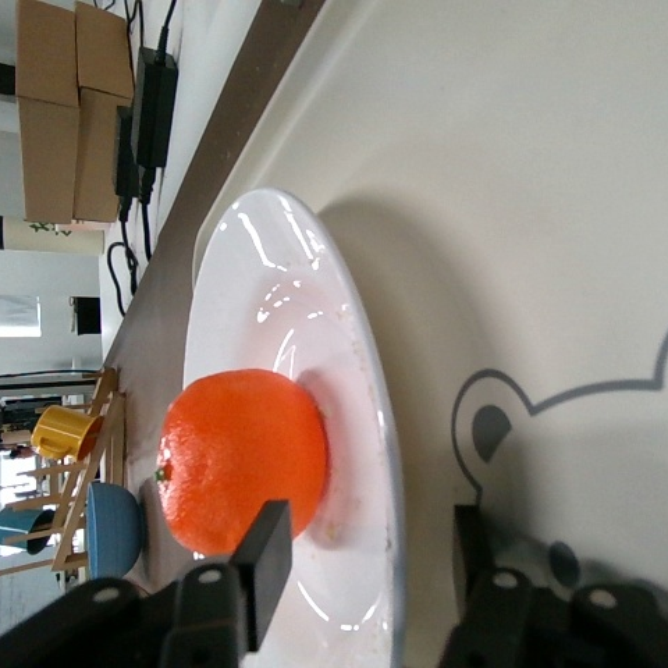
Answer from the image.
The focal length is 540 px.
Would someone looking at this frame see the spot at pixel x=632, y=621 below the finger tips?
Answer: yes
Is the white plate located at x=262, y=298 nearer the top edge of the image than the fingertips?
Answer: yes
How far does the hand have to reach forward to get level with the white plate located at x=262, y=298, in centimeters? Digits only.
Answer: 9.5
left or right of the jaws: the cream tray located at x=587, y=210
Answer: right
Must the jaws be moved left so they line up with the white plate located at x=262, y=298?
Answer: yes
